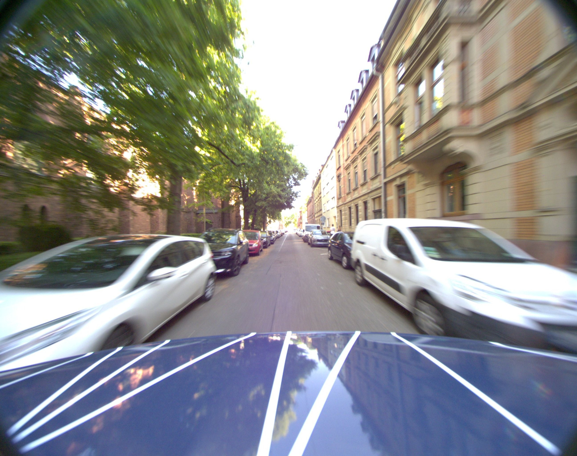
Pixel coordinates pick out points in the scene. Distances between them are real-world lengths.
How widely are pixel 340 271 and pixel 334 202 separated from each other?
70.2ft

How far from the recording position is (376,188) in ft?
47.4

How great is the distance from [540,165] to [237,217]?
4946 cm

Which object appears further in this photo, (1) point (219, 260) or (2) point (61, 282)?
(1) point (219, 260)

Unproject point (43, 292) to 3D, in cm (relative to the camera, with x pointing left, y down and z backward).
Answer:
(291, 74, -239)

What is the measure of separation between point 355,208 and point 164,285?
18872 millimetres

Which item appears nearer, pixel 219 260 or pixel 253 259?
pixel 219 260

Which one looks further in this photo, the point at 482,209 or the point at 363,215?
the point at 363,215

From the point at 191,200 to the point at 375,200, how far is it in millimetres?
31794

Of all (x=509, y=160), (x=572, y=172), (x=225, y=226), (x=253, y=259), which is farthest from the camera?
(x=225, y=226)

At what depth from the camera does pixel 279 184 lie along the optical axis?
89.9ft

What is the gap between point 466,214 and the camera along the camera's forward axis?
7.49 meters

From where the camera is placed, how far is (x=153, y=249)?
3328 mm

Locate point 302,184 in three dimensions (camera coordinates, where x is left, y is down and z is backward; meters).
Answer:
(-2.20, -7.54, -33.45)

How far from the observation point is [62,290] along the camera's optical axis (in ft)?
8.22

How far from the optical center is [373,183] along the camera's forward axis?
15.1m

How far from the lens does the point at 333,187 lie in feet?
92.8

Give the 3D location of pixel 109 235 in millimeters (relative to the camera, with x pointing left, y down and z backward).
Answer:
(8215, 225, -9244)

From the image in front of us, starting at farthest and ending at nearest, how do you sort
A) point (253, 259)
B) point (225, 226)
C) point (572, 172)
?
1. point (225, 226)
2. point (253, 259)
3. point (572, 172)

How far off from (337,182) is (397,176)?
14821mm

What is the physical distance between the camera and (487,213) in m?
6.35

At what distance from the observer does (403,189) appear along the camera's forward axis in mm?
11537

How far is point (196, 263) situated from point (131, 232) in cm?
2293
